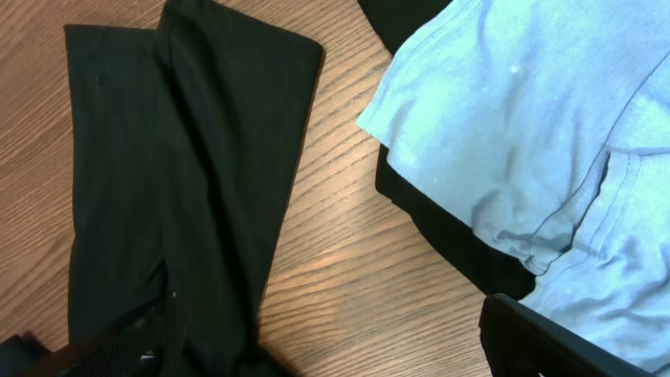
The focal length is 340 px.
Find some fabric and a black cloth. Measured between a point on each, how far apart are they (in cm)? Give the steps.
Fabric: at (492, 113), depth ≈ 21.1 cm
Black cloth: at (192, 90), depth ≈ 28.0 cm
Difference across the image ≈ 21.8 cm
Depth difference = 28.0 - 21.1 = 6.9 cm
Straight-line distance = √(difference across the image² + depth difference²) = √(21.8² + 6.9²) = 22.9 cm
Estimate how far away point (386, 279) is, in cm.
26.6
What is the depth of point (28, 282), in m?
0.353
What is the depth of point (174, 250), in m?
0.303
